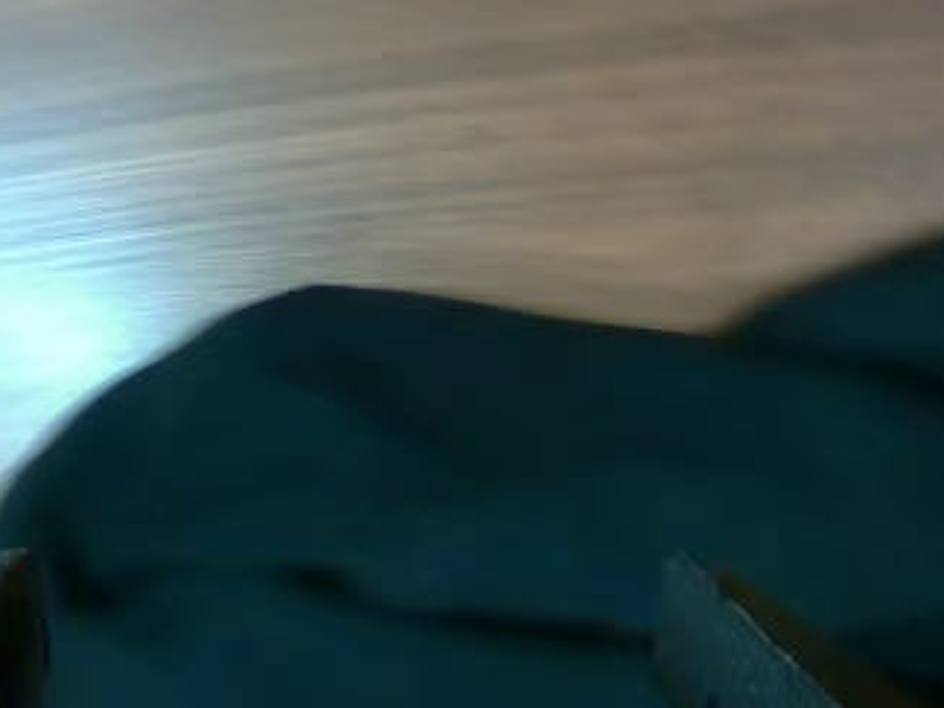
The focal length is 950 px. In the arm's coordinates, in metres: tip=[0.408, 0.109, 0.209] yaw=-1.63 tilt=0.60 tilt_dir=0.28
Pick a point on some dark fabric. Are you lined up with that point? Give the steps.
Dark fabric: pixel (359, 514)
Going straight down, the gripper lands at: (525, 450)
Offset right in the image: about -0.053 m
Offset up in the image: about -0.021 m
Image right, in the arm's axes = (cos(yaw), sin(yaw)) = (cos(-1.63), sin(-1.63)) = (-0.059, -0.998)
Image up, in the arm's axes = (-sin(yaw), cos(yaw)) = (0.998, -0.059)
Move = offset right * image right + offset up * image up = -0.053 * (-0.059, -0.998) + (-0.021) * (0.998, -0.059) = (-0.018, 0.054) m
Target = tip + move = (0.408, 0.109) + (-0.018, 0.054) = (0.390, 0.163) m
Distance to move = sqrt((-0.018)^2 + 0.054^2) = 0.057 m
Lined up (within 0.02 m)? 0.057 >= 0.02, so no
